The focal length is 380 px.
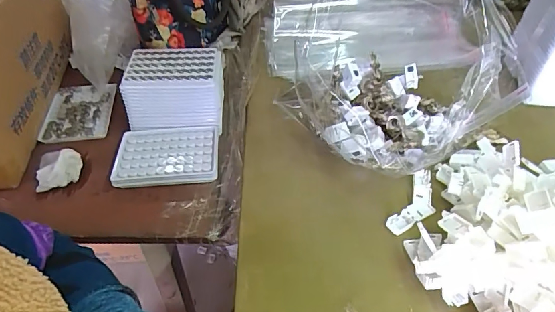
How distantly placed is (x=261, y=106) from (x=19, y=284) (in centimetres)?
36.9

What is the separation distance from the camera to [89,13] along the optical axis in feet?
1.895

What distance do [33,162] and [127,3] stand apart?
264 mm

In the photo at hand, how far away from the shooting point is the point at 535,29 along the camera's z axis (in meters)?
0.557

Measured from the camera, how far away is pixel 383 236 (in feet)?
1.295

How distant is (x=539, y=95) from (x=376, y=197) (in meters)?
0.320

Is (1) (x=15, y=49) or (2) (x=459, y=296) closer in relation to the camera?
(2) (x=459, y=296)

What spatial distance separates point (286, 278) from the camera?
36.5cm

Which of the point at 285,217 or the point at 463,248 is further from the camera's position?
the point at 285,217

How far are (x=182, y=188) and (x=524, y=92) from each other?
384 millimetres

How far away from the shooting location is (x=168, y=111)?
0.528 metres

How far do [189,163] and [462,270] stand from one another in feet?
1.078

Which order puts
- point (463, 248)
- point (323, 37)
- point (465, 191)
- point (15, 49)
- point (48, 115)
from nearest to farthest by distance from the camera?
point (463, 248) < point (465, 191) < point (15, 49) < point (48, 115) < point (323, 37)

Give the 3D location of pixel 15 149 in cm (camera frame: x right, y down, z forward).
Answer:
(-32.9, -0.8, 48.3)

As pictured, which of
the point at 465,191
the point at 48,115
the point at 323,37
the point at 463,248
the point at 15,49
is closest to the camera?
the point at 463,248

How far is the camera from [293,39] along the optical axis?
614 mm

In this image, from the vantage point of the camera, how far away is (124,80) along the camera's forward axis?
0.509 meters

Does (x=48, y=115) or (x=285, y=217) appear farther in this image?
(x=48, y=115)

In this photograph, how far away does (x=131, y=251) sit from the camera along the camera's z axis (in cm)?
55.9

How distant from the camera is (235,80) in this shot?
609 millimetres

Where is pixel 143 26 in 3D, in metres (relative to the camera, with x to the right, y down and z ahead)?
(-0.198, -0.191, 0.566)

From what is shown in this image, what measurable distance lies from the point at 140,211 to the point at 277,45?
1.131ft

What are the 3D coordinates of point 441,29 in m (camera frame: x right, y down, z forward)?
(0.287, -0.222, 0.673)
